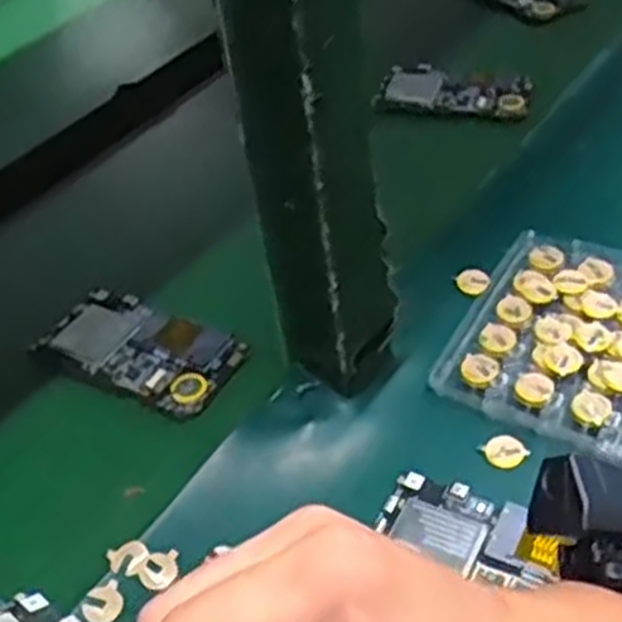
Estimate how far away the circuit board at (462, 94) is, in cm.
73.9
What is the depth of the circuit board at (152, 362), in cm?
55.1
